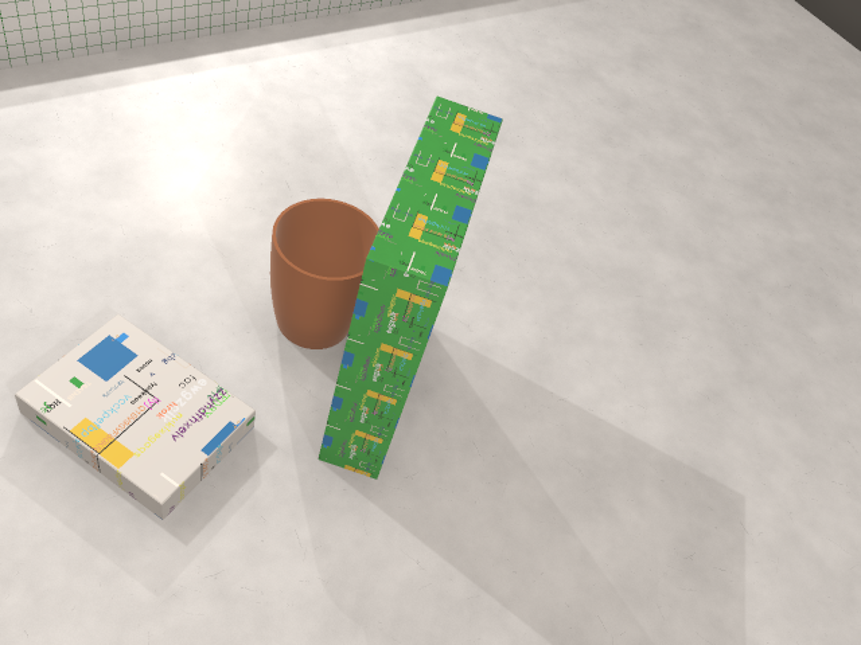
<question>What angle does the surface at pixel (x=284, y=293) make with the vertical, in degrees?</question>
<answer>4</answer>
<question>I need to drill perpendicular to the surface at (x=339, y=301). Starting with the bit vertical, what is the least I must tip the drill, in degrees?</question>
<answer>88</answer>
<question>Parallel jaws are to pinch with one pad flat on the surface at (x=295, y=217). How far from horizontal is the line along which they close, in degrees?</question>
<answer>1</answer>
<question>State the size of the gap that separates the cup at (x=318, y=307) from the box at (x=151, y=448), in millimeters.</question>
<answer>78</answer>
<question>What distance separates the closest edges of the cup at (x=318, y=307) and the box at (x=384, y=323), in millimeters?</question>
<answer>5</answer>
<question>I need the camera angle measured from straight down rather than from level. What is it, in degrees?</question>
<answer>40</answer>
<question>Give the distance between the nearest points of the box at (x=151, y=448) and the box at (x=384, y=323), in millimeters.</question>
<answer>56</answer>
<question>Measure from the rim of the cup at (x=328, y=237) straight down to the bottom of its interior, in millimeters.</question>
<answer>101</answer>
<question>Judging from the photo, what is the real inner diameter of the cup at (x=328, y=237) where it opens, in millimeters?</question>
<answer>82</answer>
